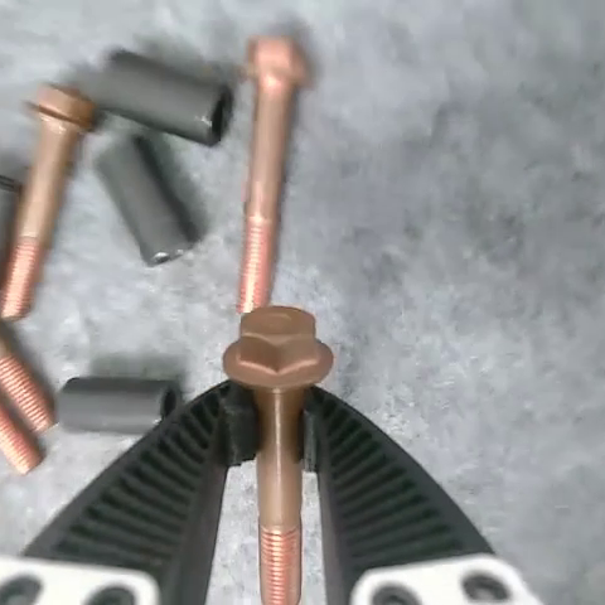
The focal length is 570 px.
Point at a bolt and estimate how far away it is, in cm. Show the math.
Pixel: (277, 63)
Opposite edges: (270, 286), (278, 38)
Size in the image = sqrt((278 - 270)^2 + (286 - 38)^2) = 248 px
Actual size: about 6.8 cm
Distance from the camera = focal length * actual size / size in the image = 570 * 6.8 / 248 = 15.6 cm
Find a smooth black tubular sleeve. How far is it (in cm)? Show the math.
Pixel: (140, 88)
Opposite edges: (98, 75), (227, 119)
Size in the image = sqrt((227 - 98)^2 + (119 - 75)^2) = 136 px
Actual size: about 3.7 cm
Distance from the camera = focal length * actual size / size in the image = 570 * 3.7 / 136 = 15.5 cm
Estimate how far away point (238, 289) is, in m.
0.176
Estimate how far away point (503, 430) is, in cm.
16.8
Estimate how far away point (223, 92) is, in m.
0.159
